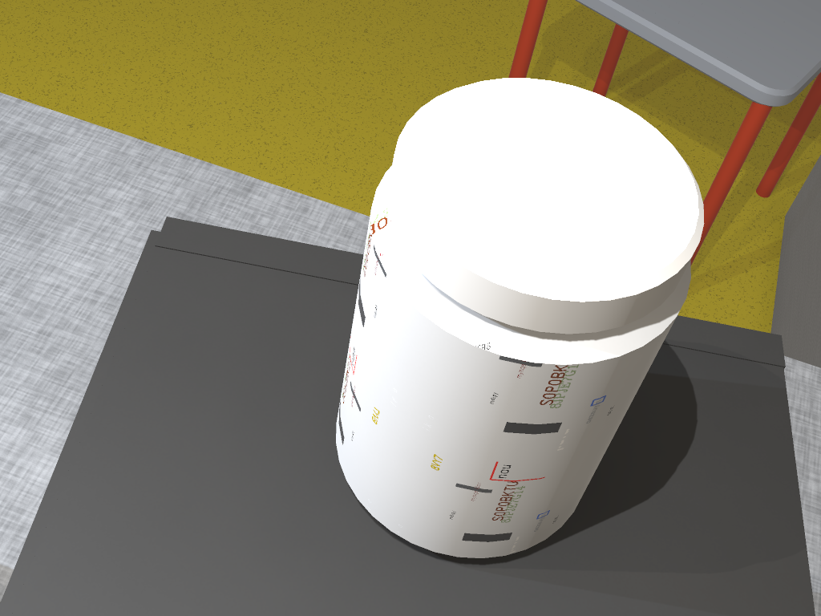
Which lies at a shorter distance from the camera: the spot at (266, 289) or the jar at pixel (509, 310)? the jar at pixel (509, 310)
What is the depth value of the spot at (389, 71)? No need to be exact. 211 cm
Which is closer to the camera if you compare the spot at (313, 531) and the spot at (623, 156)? the spot at (623, 156)
